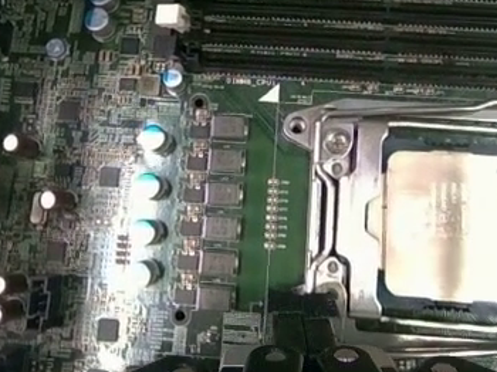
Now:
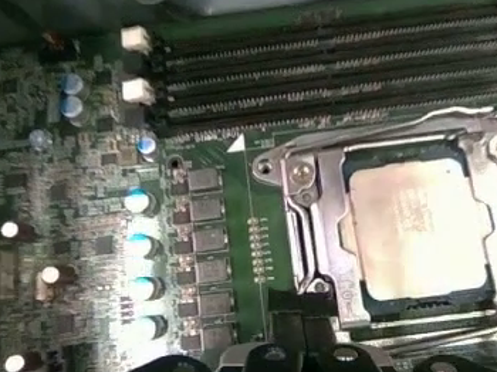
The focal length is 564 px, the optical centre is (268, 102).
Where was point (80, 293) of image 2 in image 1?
[76, 222]
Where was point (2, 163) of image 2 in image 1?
[12, 68]
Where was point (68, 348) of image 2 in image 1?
[56, 278]
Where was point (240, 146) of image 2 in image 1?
[274, 98]
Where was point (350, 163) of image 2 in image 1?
[392, 140]
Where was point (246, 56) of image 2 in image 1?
out of view
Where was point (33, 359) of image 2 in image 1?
[17, 283]
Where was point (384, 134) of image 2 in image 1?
[435, 114]
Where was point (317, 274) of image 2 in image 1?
[333, 253]
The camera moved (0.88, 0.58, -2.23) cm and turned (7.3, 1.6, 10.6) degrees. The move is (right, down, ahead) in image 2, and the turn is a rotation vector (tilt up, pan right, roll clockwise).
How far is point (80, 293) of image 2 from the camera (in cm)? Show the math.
Same point in image 1: (76, 222)
Lens distortion: small
Corrected for the turn = (76, 222) rotated by (-7.3, -1.6, -10.6) degrees = (84, 338)
Shift in y = 338 - 293 = 45 px
Pixels from centre = 338 - 102 = 236 px
Depth = (focal length × move down - pixels from centre × move ahead) / shift = (564 × 0.58 - 236 × (-2.23)) / 45 = (327.12 - (-526.28)) / 45 = 853.4 / 45 = 19.0 cm
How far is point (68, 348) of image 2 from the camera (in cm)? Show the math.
Same point in image 1: (56, 278)
Lens distortion: small
Corrected for the turn = (56, 278) rotated by (-7.3, -1.6, -10.6) degrees = (71, 403)
Shift in y = 403 - 348 = 55 px
Pixels from centre = 403 - 102 = 301 px
Depth = (focal length × move down - pixels from centre × move ahead) / shift = (564 × 0.58 - 301 × (-2.23)) / 55 = (327.12 - (-671.23)) / 55 = 998.35 / 55 = 18.2 cm
